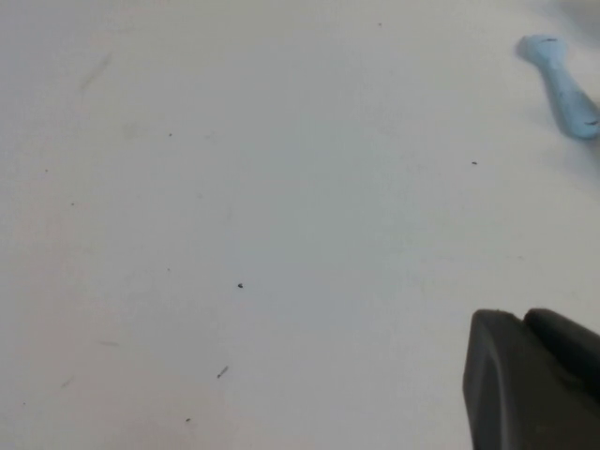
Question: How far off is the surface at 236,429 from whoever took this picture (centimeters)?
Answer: That's 22.3 centimeters.

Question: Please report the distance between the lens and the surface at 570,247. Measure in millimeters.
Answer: About 290 millimeters from the camera.

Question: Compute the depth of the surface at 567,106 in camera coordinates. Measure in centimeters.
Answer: Roughly 36.1 centimeters.

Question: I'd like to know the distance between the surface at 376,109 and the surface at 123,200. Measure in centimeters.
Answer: The distance is about 17.6 centimeters.

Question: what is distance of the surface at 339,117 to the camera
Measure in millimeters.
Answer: Roughly 378 millimeters from the viewpoint.

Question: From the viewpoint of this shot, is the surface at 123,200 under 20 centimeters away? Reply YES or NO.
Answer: NO.

